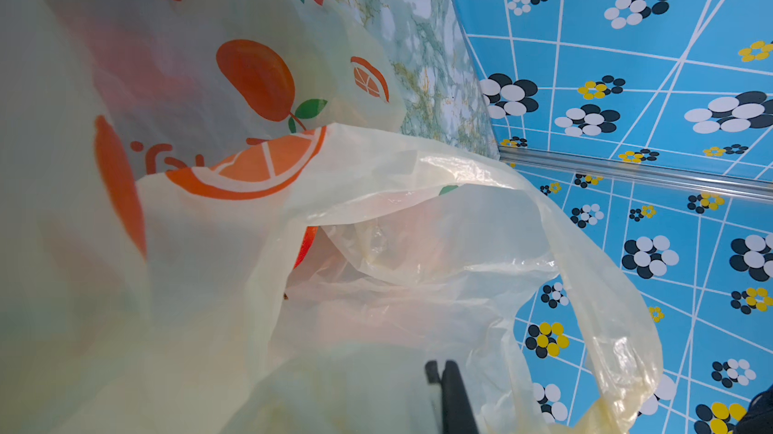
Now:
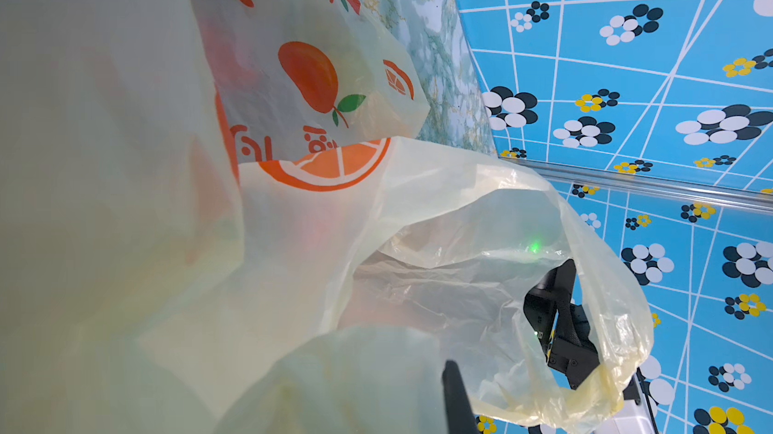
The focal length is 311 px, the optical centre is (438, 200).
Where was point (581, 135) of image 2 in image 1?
[583, 124]
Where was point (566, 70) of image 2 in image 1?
[568, 56]
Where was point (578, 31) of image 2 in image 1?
[580, 13]
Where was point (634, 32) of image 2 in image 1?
[642, 14]
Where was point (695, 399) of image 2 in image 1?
[697, 395]
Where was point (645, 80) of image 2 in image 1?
[653, 65]
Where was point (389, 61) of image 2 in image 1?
[360, 58]
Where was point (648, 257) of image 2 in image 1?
[652, 250]
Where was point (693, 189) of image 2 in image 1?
[701, 179]
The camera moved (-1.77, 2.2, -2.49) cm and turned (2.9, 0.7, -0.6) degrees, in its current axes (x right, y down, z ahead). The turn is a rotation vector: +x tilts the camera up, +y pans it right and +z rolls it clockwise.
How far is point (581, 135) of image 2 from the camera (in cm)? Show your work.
Same point in image 1: (583, 124)
Lens distortion: small
Corrected for the turn = (583, 124) rotated by (-2.9, -0.7, 0.6) degrees = (578, 142)
Disparity in y = 142 − 135 = 7 px, too small to triangulate
Depth by eye ≈ 76.1 cm
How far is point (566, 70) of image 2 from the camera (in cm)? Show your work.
Same point in image 1: (568, 56)
Lens distortion: small, but non-square pixels can throw off triangulation
Depth by eye ≈ 60.6 cm
